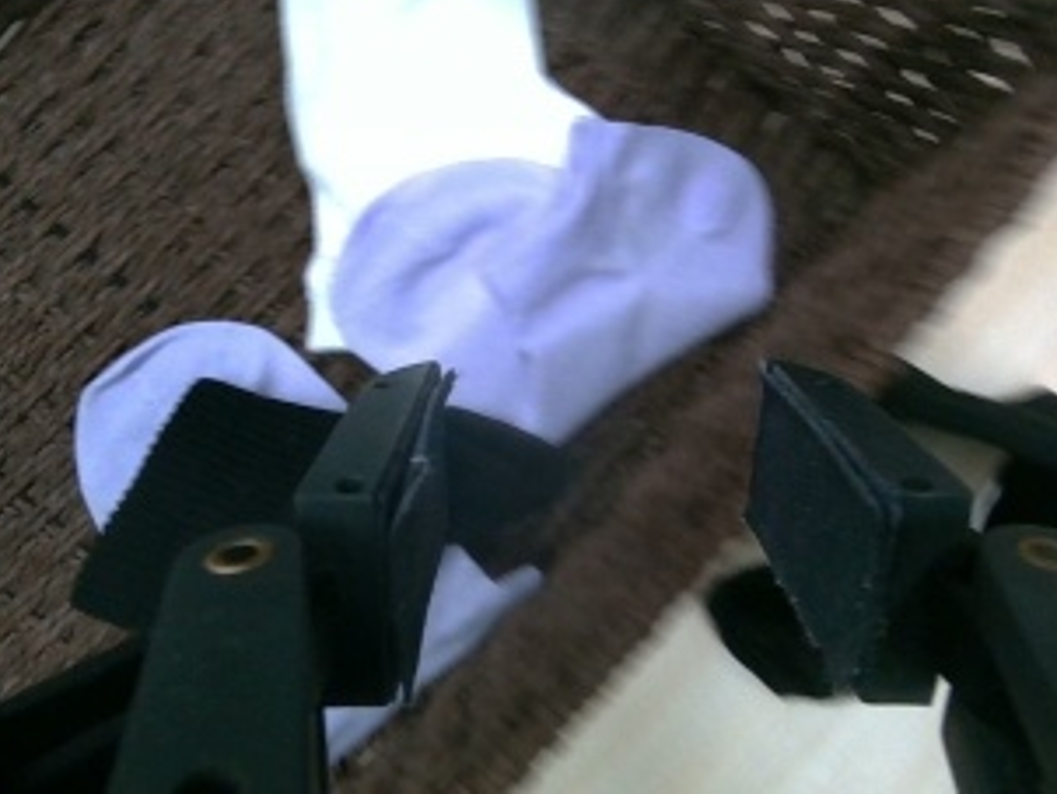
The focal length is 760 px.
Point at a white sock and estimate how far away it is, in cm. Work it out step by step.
Position in the image: (421, 92)
Edge pixels: (299, 153), (567, 128)
Apparent span = sqrt((567 - 299)^2 + (153 - 128)^2) = 269 px
True span: about 8.6 cm
Distance = focal length * true span / apparent span = 760 * 8.6 / 269 = 24.3 cm
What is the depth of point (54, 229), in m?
0.242
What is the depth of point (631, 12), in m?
0.252
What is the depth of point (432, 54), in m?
0.241
